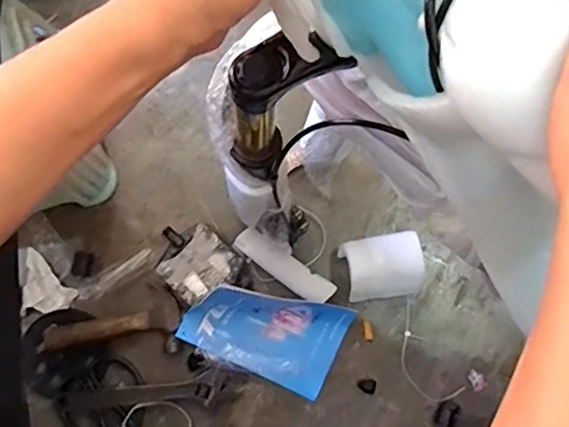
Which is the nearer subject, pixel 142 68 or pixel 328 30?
pixel 142 68

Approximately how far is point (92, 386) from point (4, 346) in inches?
11.64

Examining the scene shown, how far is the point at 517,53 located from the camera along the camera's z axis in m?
0.264

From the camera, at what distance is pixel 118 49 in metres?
0.287

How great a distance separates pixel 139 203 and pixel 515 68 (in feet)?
2.202

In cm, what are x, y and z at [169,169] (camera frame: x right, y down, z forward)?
(-16.8, -6.5, 87.2)

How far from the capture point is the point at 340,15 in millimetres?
341

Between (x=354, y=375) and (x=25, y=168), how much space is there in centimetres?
62.0

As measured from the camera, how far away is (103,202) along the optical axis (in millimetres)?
852

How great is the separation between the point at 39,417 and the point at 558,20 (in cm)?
78.5

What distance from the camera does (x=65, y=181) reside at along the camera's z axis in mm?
807

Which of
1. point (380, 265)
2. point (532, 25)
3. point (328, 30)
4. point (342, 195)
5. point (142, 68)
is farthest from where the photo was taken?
point (342, 195)

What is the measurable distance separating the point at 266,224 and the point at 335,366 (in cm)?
22.4

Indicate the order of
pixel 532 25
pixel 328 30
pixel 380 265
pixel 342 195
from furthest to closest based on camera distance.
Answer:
1. pixel 342 195
2. pixel 380 265
3. pixel 328 30
4. pixel 532 25

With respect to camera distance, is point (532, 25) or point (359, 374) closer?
point (532, 25)

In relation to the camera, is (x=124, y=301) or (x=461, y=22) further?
(x=124, y=301)

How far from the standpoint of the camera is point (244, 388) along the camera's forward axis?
31.68 inches

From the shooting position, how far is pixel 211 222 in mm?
833

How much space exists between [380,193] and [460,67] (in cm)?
58.3

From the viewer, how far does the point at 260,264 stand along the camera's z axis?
79.6 centimetres

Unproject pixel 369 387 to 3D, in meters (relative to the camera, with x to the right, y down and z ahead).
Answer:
(0.115, 0.236, 0.799)

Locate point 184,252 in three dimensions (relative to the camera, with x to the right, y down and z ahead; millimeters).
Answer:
(-133, 52, 795)

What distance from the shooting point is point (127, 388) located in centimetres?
79.7
